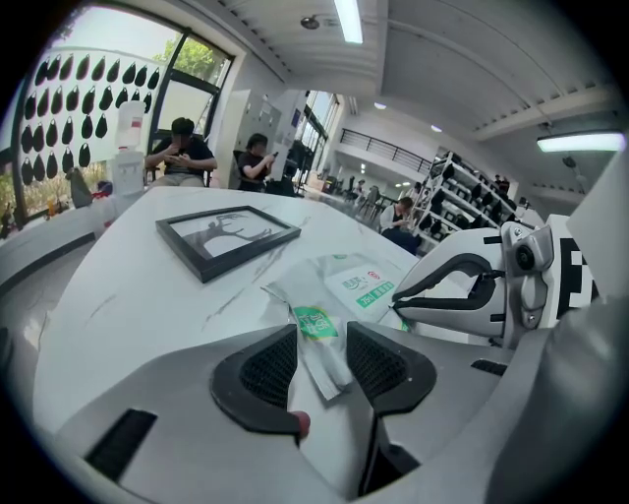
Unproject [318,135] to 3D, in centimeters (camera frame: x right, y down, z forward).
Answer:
(-3.6, -411.7, 449.6)

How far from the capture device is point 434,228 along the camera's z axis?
203.1 cm

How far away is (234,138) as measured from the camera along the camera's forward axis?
1613 mm

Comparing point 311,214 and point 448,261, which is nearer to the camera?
point 448,261

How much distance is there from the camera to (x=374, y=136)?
163.17 inches

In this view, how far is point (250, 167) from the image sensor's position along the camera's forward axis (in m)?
1.55

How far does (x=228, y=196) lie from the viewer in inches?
15.39

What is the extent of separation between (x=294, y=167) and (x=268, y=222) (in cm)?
412.8

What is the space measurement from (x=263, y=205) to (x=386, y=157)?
5.52 m

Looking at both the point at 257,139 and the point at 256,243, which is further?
the point at 257,139

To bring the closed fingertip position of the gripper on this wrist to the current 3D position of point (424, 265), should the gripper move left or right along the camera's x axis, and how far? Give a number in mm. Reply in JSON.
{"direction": "right", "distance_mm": 94}

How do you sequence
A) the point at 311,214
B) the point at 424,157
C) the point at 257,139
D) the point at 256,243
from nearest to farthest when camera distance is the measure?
the point at 256,243 < the point at 311,214 < the point at 257,139 < the point at 424,157

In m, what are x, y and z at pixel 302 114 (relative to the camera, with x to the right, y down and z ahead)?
(-0.494, -3.804, 3.261)

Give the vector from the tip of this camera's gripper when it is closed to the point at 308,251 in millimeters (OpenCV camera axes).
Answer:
(-28, -53, 146)

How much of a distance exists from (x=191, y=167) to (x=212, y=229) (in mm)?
1462

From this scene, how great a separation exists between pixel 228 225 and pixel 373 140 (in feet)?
19.00

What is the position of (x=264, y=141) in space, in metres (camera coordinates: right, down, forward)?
(-0.710, -1.418, 1.595)

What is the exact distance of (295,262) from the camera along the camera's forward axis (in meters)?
0.21

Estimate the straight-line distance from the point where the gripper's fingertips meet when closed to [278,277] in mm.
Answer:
89

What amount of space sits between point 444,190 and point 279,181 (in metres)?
2.41

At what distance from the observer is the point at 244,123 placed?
1.57m

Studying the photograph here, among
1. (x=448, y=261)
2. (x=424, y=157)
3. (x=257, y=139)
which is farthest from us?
(x=424, y=157)

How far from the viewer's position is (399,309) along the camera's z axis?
13.1cm

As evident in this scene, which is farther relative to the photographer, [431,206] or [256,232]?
[431,206]

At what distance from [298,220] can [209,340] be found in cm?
33.2

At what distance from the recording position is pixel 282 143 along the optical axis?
3.16m
